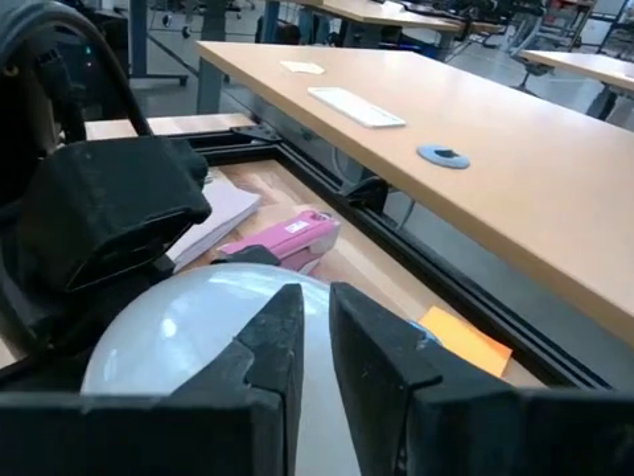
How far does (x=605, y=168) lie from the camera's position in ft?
2.305

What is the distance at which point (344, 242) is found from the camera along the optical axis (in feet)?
1.550

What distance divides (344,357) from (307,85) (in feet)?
2.364

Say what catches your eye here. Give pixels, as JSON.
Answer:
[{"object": "globe", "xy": [177, 329]}]

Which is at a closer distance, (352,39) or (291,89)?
(291,89)

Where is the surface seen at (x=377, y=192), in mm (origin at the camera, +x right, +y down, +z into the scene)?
(70, -54, 530)

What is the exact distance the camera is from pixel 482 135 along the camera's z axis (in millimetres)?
712

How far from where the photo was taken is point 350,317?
88mm

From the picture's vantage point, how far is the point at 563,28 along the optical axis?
3.061 metres

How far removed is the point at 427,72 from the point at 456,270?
2.450 ft

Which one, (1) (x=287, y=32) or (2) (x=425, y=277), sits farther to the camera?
(1) (x=287, y=32)

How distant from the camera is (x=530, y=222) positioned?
1.598ft

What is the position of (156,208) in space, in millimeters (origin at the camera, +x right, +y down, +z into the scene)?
(-53, -10, 138)

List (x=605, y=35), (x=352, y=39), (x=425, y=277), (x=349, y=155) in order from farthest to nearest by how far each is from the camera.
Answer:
(x=605, y=35) > (x=352, y=39) > (x=349, y=155) > (x=425, y=277)

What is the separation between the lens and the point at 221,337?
0.129 m

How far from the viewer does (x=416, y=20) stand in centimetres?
210.3

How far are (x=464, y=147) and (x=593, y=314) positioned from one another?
31.3 cm

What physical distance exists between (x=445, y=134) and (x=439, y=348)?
653 millimetres
